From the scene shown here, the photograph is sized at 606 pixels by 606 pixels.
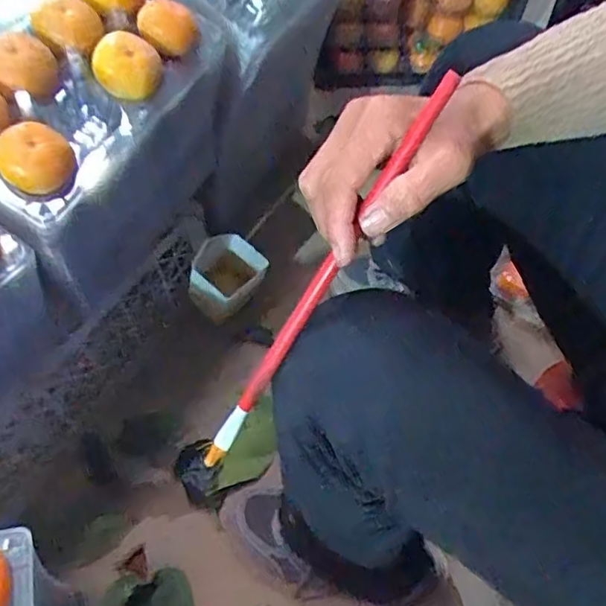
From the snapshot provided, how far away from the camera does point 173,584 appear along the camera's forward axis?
668mm

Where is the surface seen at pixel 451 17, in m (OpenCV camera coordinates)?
(0.269, -0.518, 1.074)

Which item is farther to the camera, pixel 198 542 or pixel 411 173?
pixel 198 542

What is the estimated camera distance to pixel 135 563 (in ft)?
2.216

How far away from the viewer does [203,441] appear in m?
0.738

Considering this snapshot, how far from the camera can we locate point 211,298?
813 millimetres

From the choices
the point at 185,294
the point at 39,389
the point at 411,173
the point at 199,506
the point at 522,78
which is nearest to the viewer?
the point at 411,173

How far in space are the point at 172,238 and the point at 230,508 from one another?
1.105 ft

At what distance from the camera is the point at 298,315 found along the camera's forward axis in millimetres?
343

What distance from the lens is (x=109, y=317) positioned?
27.08 inches

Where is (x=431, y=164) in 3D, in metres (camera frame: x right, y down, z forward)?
(0.065, -0.070, 0.300)

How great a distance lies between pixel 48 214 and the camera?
1.495ft

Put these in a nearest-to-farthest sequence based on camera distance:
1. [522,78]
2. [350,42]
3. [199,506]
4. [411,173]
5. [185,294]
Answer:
[411,173] → [522,78] → [199,506] → [185,294] → [350,42]

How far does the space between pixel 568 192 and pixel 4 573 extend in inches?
18.86

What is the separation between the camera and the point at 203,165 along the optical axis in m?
0.782

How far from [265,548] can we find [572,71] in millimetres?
554

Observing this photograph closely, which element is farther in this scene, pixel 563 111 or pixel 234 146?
pixel 234 146

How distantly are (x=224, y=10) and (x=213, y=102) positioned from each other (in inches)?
3.62

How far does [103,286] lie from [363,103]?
44.8 cm

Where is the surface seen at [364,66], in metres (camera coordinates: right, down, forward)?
(0.115, -0.443, 1.110)

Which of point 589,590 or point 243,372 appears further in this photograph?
point 243,372

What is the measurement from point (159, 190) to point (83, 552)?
0.429 metres

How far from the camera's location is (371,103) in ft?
1.009
